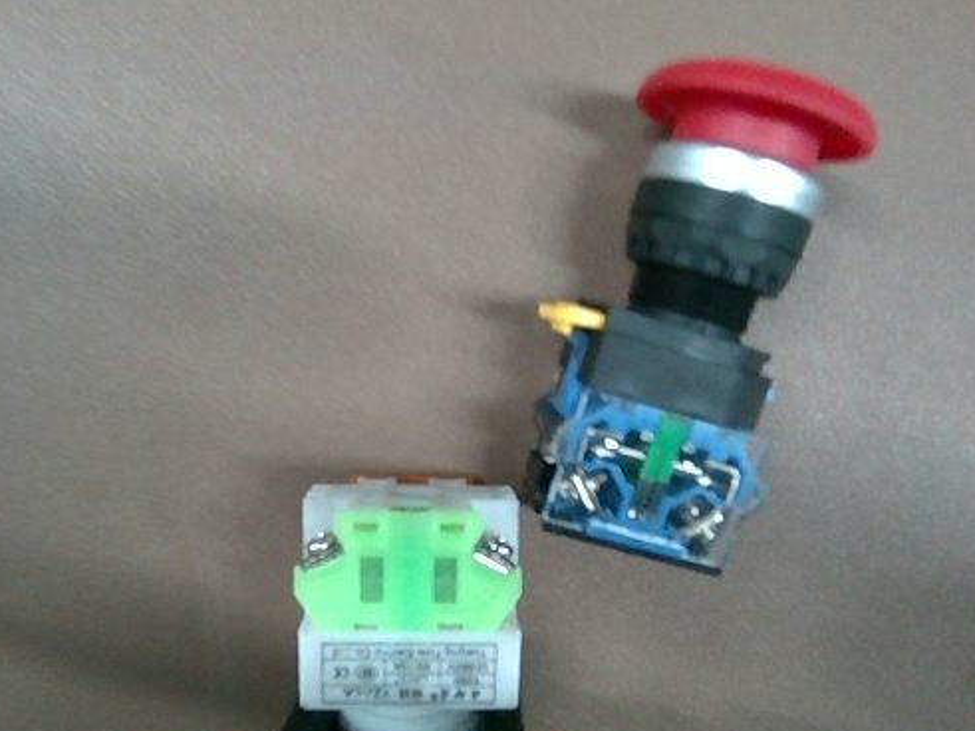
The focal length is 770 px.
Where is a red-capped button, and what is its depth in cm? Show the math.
Location: (779, 114)
Opposite edges: (645, 83), (876, 139)
Size in pixels = sqrt((876 - 645)^2 + (139 - 83)^2) = 238 px
True size ≈ 3.7 cm
Distance from the camera = focal length * true size / size in pixels = 770 * 3.7 / 238 = 12.0 cm
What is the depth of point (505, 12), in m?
0.14
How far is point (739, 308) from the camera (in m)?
0.12
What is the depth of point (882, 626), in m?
0.16
